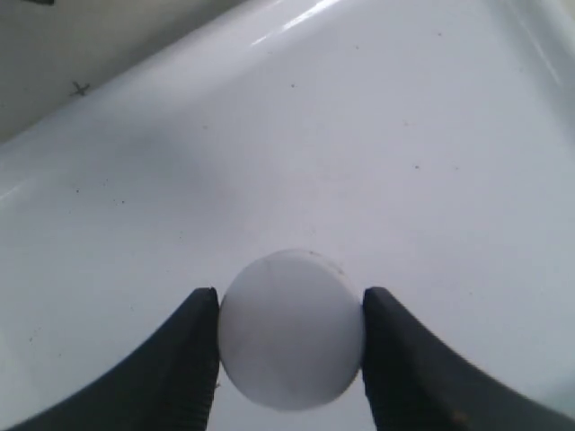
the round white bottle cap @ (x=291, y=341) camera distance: 99 mm
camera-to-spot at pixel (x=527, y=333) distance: 178 mm
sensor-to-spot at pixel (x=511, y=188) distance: 178 mm
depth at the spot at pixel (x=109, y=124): 175 mm
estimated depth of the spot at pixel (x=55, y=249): 179 mm
